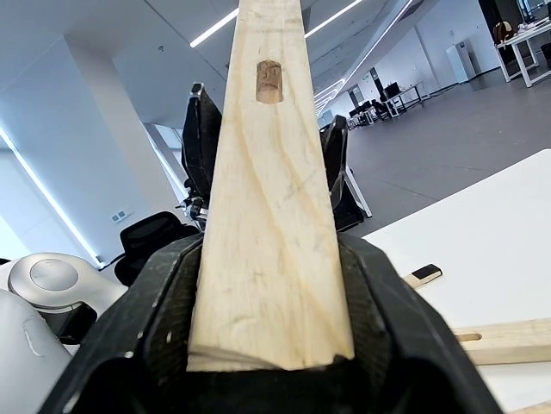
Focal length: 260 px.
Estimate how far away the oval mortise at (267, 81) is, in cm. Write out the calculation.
Real size: about 1.0 cm
Opposite edges: (256, 81), (281, 81)
Size in the image = 281 - 256 = 25 px
Distance = focal length * real size / size in the image = 260 * 1.0 / 25 = 10.4 cm
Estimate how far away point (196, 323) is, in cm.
6.8
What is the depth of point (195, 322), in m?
0.068
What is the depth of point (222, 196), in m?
0.085
